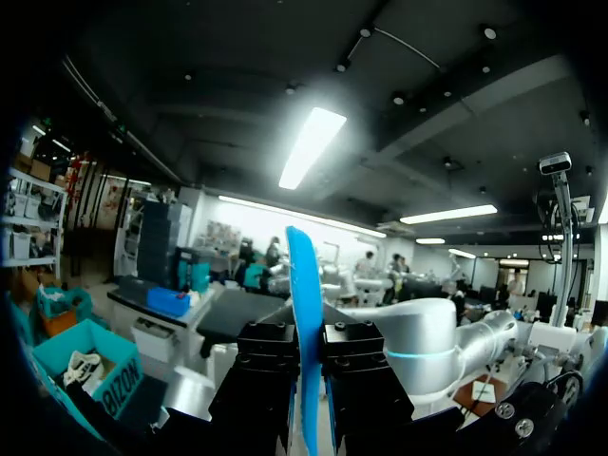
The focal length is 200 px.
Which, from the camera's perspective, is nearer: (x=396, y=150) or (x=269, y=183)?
(x=396, y=150)

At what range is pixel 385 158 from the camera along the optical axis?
250.7 centimetres

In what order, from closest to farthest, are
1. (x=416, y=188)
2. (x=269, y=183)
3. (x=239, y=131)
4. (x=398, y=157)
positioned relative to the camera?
(x=398, y=157)
(x=239, y=131)
(x=416, y=188)
(x=269, y=183)

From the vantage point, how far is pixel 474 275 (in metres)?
4.771

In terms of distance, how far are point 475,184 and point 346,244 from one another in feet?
13.001

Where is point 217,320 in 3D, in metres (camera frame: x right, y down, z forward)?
(-0.666, 0.623, 1.238)

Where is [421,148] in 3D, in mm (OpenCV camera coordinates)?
(1723, -1318, 2564)

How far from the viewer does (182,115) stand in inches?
105.93

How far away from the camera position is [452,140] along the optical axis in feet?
6.714

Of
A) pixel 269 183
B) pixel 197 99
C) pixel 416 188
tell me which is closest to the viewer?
pixel 197 99

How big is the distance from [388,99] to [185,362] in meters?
3.265

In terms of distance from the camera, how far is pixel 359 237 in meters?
5.922

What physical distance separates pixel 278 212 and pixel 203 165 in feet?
8.914

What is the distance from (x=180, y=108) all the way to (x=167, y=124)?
134.9 centimetres

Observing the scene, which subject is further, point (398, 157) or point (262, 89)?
point (398, 157)

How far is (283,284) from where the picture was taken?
132.1cm

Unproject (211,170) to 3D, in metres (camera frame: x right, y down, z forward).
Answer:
(-2.925, -1.882, 5.253)

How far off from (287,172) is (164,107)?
230.8cm

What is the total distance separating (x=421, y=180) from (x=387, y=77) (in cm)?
199.0

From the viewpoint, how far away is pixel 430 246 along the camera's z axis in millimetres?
5753

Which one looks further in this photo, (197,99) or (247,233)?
(247,233)

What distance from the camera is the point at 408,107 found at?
1797 mm

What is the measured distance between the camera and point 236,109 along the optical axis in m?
2.179
